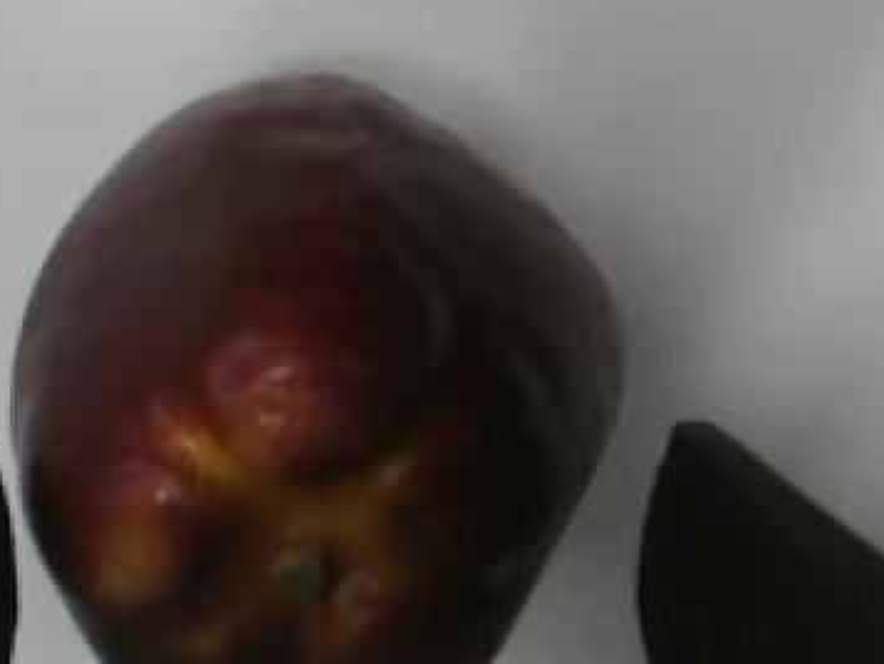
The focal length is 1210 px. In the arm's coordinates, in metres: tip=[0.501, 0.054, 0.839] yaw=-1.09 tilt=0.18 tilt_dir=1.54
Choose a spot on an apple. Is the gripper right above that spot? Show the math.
Apple: at (320, 405)
Spot straight below the gripper: (333, 537)
Gap right in the image ≈ 0.001 m
Gap up in the image ≈ 0.023 m
Image right, in the arm's axes = (cos(yaw), sin(yaw)) = (cos(-1.09), sin(-1.09)) = (0.462, -0.887)
Image up, in the arm's axes = (-sin(yaw), cos(yaw)) = (0.887, 0.462)
Move = gap right × image right + gap up × image up = 0.001 × (0.462, -0.887) + 0.023 × (0.887, 0.462) = (0.021, 0.010) m
New position = tip + move = (0.501, 0.054) + (0.021, 0.010) = (0.522, 0.064) m
Length of the move = √(0.021² + 0.010²) = 0.023 m
Lined up (within 0.02 m)? 0.023 ≥ 0.02, so no
